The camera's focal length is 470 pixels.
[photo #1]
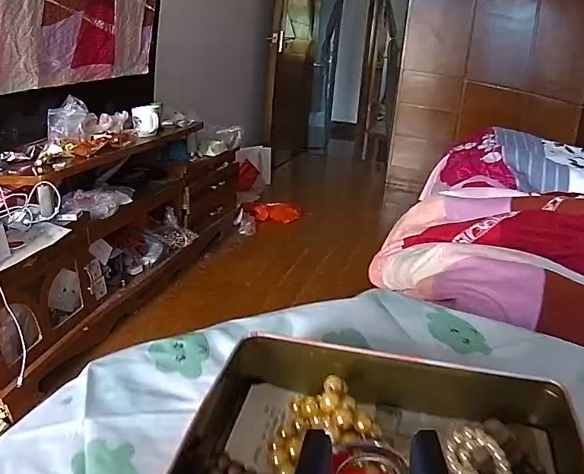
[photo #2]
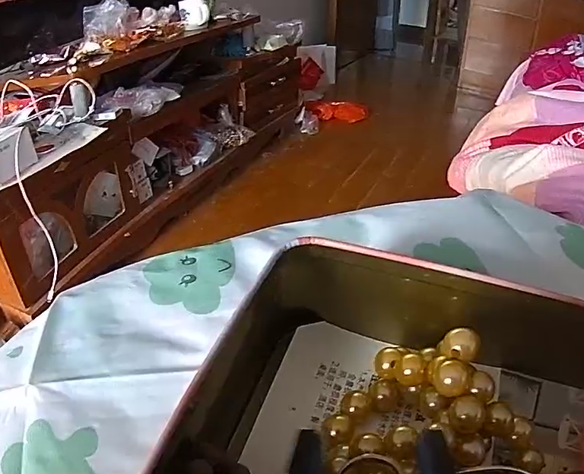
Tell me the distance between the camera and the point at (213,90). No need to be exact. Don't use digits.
Five feet

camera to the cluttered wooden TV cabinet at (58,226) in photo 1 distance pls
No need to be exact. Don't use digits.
Four feet

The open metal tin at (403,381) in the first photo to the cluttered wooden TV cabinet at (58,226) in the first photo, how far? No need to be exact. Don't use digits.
Four feet

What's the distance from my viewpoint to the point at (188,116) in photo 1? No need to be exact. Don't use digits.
Eight feet

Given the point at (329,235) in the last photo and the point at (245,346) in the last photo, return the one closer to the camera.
The point at (245,346) in the last photo

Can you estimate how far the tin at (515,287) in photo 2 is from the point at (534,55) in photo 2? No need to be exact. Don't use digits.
Five feet

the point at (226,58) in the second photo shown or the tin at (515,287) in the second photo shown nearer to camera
The tin at (515,287) in the second photo shown

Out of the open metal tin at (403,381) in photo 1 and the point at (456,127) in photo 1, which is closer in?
The open metal tin at (403,381) in photo 1

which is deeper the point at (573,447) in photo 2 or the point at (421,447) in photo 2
The point at (573,447) in photo 2

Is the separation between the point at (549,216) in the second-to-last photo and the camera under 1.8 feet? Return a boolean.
False

